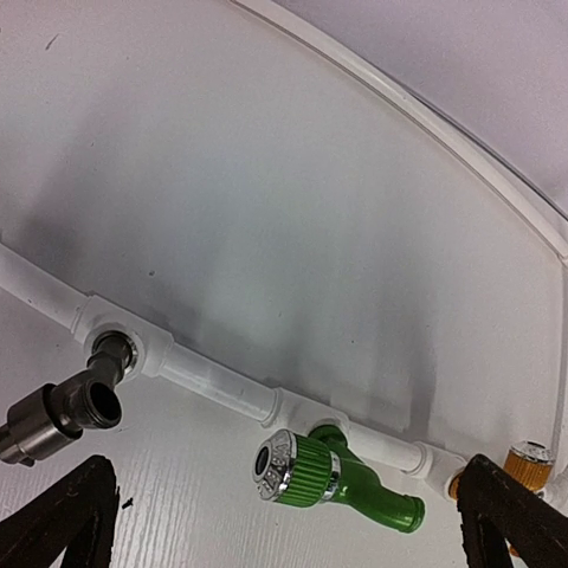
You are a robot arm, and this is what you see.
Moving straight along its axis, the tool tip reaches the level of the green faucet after 2.1 inches.
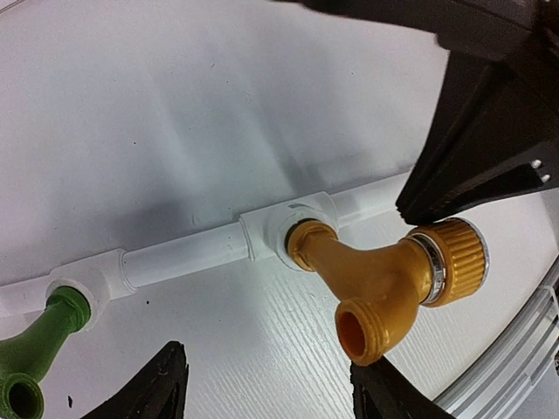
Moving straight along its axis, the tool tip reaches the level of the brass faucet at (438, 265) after 0.7 inches.
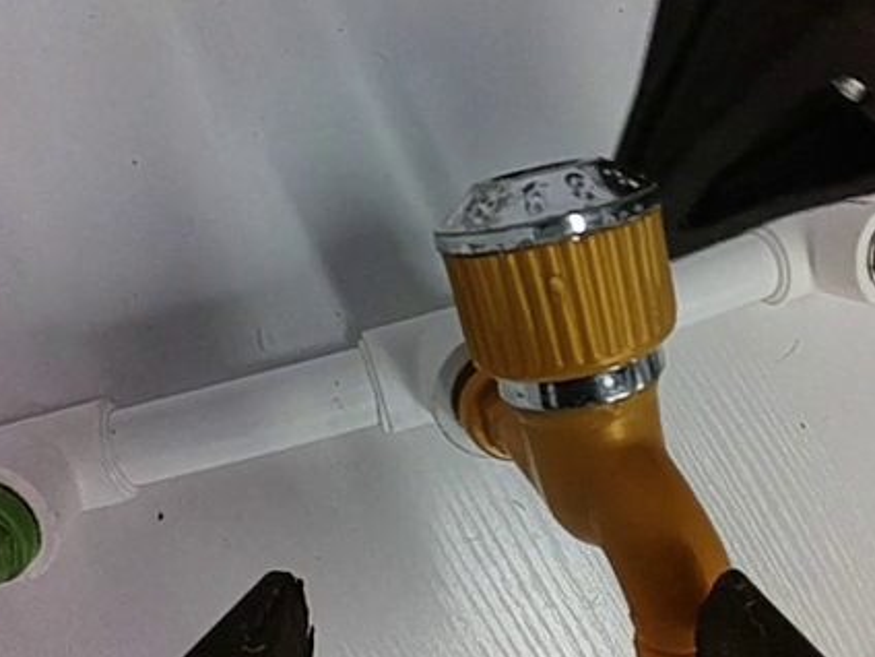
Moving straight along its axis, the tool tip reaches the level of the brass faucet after 1.1 inches.
